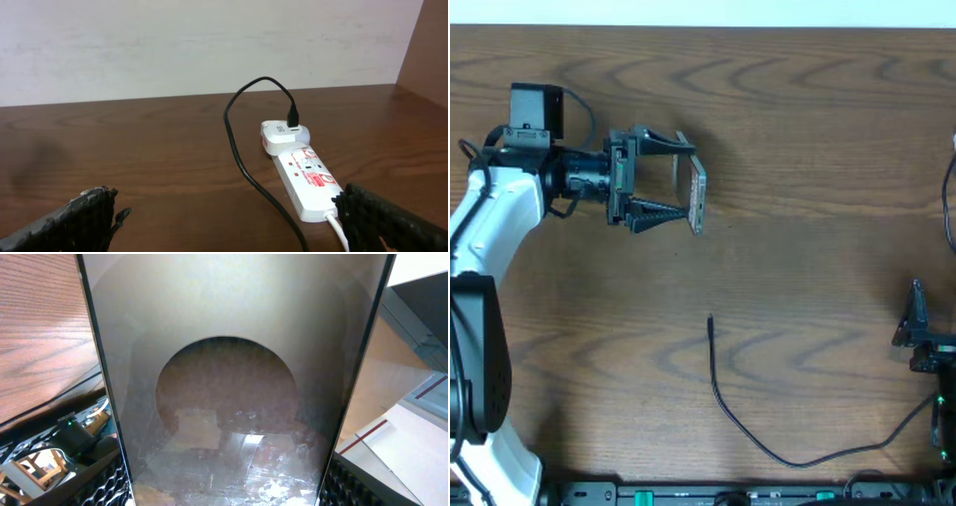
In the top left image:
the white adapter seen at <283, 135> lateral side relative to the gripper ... right
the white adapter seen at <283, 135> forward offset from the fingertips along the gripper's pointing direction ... 9 in
